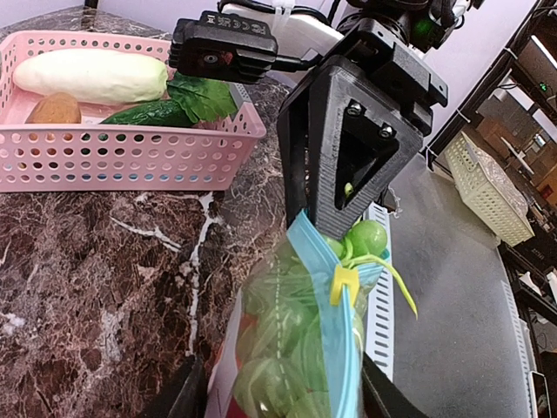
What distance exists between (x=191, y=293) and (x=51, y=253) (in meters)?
0.12

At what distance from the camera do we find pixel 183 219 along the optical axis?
10.88 inches

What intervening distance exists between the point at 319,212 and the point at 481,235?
634 millimetres

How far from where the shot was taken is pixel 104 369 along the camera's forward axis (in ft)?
0.54

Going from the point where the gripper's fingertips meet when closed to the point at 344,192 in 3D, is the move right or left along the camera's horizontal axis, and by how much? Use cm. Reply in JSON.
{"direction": "right", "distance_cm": 3.5}

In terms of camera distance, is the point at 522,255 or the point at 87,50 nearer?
the point at 87,50

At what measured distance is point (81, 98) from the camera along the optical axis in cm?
27.5

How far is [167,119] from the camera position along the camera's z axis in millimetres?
311

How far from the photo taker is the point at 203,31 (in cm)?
11.9

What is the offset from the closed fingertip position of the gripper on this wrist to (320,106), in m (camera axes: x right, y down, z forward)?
(0.021, -0.103, 0.041)

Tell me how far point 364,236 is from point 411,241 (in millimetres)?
326

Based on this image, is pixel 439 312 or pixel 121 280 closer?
pixel 121 280

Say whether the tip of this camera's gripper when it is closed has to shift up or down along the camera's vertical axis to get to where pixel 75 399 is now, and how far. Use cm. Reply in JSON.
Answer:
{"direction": "down", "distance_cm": 7.1}

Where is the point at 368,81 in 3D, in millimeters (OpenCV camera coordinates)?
(49, -65, 137)

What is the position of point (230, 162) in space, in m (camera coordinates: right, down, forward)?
(-0.039, -0.046, 0.282)

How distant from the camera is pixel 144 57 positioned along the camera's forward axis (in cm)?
29.3

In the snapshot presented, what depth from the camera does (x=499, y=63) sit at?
18.86 inches

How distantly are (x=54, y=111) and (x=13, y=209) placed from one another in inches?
3.77

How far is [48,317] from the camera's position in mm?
165

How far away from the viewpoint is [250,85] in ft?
1.74

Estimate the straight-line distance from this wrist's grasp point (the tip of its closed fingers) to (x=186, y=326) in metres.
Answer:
0.14

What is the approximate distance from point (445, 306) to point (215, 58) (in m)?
0.40

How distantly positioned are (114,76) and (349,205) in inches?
11.25

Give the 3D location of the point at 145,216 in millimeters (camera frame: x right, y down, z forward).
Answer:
(-116, 6, 260)

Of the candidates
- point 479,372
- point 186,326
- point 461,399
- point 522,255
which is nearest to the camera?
point 186,326

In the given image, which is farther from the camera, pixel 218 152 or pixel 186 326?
pixel 218 152

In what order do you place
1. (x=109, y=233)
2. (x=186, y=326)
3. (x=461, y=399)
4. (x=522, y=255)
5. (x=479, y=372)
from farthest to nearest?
(x=522, y=255), (x=479, y=372), (x=461, y=399), (x=109, y=233), (x=186, y=326)
